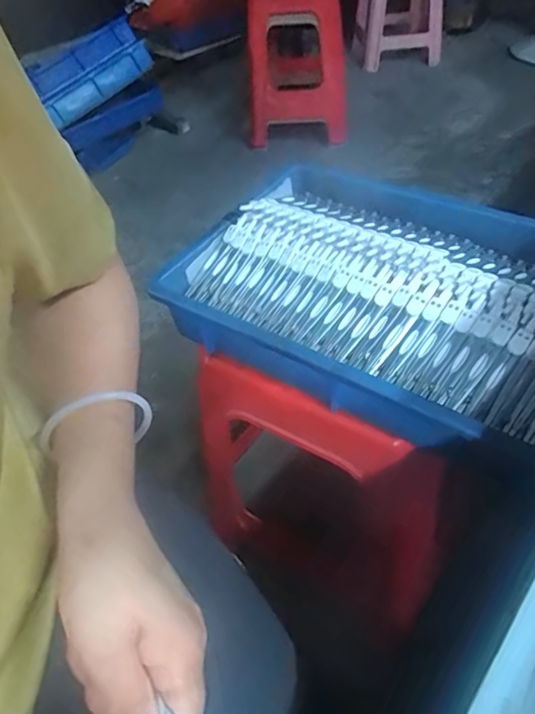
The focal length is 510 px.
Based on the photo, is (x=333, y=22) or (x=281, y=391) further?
(x=333, y=22)

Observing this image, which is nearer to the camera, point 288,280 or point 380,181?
point 288,280

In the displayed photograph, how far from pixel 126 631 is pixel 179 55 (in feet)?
6.584

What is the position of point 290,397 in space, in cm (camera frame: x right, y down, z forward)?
(2.4, 4.0, 50.5)

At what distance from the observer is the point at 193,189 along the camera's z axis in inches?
76.27

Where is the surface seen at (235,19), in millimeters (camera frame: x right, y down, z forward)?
(-103, -1128, 1704)

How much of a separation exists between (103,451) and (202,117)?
1.841 m

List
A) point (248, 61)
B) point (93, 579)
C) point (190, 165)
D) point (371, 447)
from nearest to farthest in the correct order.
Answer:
point (93, 579) → point (371, 447) → point (248, 61) → point (190, 165)

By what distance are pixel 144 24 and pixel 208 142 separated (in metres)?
0.426

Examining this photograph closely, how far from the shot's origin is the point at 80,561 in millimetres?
245

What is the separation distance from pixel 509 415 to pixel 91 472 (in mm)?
320

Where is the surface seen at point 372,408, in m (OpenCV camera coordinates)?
(0.092, 0.044, 0.438)

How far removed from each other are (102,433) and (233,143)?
1758 mm

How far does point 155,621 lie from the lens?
23.7 cm

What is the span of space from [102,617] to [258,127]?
1778 mm

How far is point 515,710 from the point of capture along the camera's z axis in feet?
0.571

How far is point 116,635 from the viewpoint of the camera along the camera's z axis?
9.23 inches

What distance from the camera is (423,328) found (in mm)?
454

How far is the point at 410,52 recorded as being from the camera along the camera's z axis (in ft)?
7.073

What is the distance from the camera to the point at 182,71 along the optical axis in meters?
1.840

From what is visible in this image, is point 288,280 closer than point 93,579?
No

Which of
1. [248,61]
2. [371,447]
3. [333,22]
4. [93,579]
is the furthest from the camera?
[248,61]

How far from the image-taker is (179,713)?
245 millimetres
